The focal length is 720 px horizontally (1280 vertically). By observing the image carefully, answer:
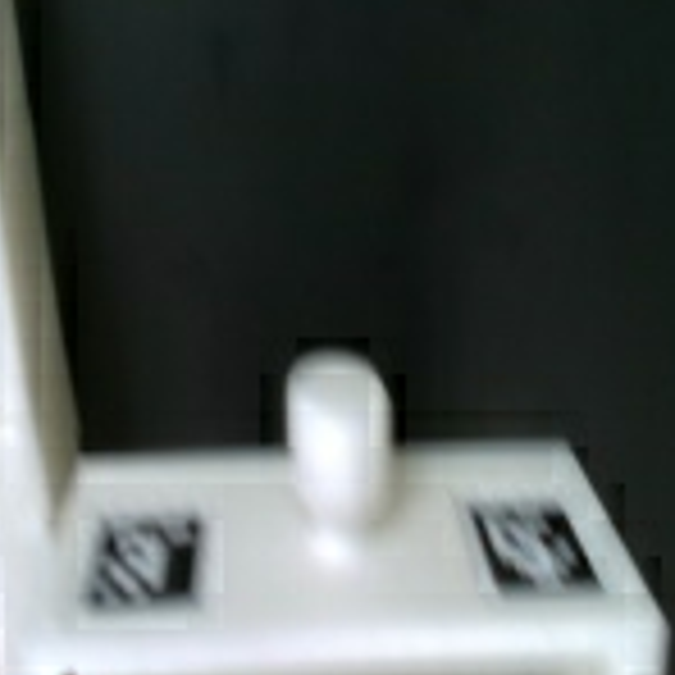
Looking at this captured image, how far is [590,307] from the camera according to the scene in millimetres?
212

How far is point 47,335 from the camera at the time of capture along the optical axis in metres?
0.194

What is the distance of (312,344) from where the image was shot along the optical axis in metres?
0.209

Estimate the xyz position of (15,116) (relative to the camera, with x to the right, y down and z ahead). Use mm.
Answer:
(-81, -31, 184)

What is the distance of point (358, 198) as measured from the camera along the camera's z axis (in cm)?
20.2

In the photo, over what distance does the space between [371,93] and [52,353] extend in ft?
0.313

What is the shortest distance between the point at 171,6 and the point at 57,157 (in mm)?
39

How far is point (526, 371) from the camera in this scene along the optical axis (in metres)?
0.215

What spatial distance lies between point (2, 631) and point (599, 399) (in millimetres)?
173

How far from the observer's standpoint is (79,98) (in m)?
0.193

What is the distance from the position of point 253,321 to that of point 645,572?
13.2 cm

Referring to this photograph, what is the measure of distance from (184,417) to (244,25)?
0.066 meters

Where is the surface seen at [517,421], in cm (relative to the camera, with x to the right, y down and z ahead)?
(5.5, 1.4, 21.8)

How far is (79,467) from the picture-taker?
0.681 ft

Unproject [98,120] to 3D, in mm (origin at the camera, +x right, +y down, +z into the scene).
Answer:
(-64, -33, 194)

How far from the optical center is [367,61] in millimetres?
195

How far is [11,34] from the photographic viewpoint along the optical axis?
0.184 metres

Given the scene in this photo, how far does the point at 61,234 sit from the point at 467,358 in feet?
0.383
